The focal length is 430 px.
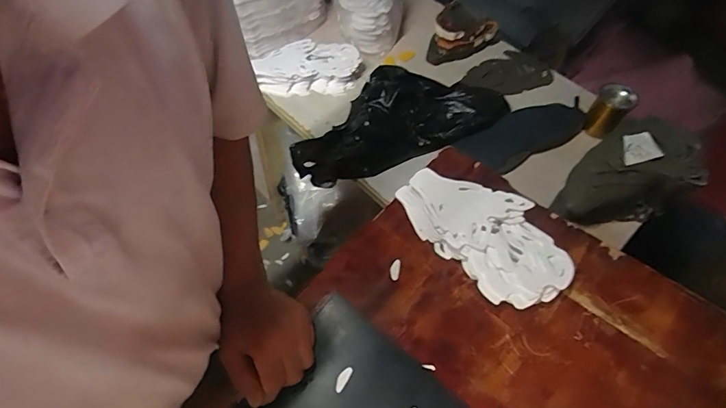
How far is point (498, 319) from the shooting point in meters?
0.554

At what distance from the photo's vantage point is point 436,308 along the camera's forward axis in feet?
1.832

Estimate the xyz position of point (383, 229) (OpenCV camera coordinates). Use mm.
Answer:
(30, 38, 635)

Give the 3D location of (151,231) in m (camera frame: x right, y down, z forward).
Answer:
(-0.138, 0.018, 0.280)

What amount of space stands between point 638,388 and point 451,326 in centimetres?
22.6

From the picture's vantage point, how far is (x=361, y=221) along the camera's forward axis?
1309 millimetres

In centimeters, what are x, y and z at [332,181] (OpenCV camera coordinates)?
(-6.0, -4.4, 84.5)

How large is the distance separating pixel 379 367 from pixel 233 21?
0.399 m

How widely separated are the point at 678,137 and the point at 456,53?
0.516 meters

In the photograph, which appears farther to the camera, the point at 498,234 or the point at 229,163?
the point at 498,234

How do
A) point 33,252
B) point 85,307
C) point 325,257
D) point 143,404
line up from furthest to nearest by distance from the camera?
point 325,257, point 143,404, point 85,307, point 33,252

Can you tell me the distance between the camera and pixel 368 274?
581 mm

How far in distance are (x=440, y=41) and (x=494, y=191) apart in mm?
554

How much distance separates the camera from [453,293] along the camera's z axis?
22.53 inches

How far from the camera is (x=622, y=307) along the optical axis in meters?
0.564

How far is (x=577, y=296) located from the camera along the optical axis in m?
0.576

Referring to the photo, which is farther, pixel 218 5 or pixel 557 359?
pixel 557 359

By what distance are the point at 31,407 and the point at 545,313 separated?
0.532 m

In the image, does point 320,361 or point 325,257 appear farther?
point 325,257

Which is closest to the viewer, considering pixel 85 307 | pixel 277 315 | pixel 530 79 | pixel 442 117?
pixel 85 307

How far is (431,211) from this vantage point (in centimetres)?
60.4

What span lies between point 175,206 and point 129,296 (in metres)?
0.065

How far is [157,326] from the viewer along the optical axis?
1.063ft
